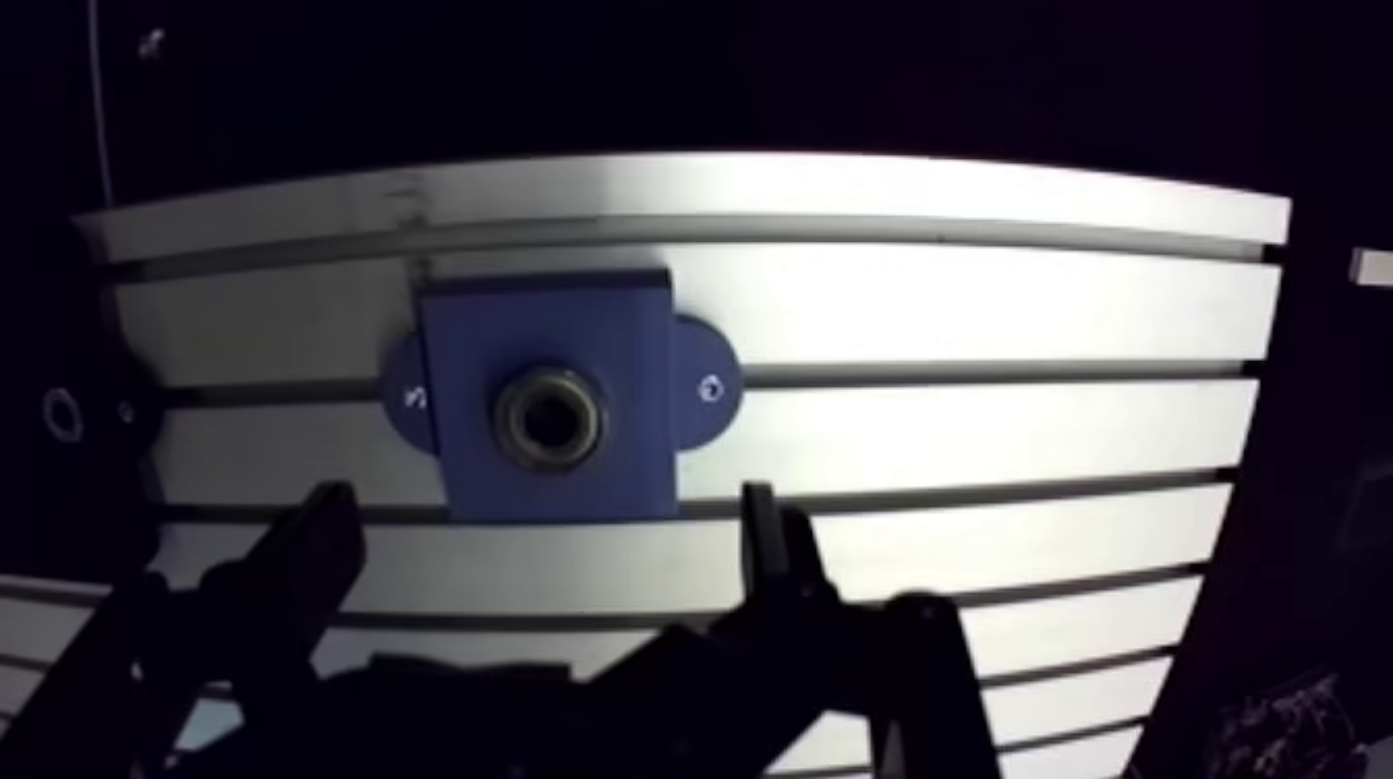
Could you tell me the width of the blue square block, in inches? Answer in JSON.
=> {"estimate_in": 2.9}
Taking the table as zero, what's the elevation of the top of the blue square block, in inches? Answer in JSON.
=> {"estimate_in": 1.1}
